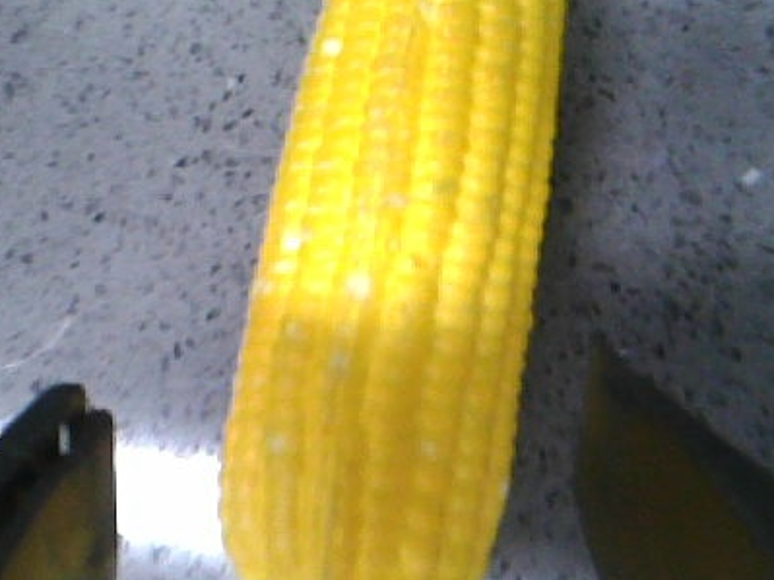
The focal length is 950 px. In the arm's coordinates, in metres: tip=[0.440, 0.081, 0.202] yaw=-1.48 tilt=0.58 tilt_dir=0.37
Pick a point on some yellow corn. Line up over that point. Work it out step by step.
Yellow corn: at (369, 435)
Spot straight below the gripper: (390, 429)
Offset right in the picture ≈ -0.003 m
Offset up in the picture ≈ -0.002 m
Picture right, in the arm's axes = (cos(yaw), sin(yaw)) = (cos(-1.48), sin(-1.48)) = (0.091, -0.996)
Picture up, in the arm's axes = (-sin(yaw), cos(yaw)) = (0.996, 0.091)
Move = offset right × picture right + offset up × picture up = -0.003 × (0.091, -0.996) + (-0.002) × (0.996, 0.091) = (-0.002, 0.003) m
New position = tip + move = (0.440, 0.081) + (-0.002, 0.003) = (0.438, 0.084) m
Length of the move = √((-0.002)² + 0.003²) = 0.004 m
Lined up before the move (within 0.02 m)? 0.004 < 0.02, so yes
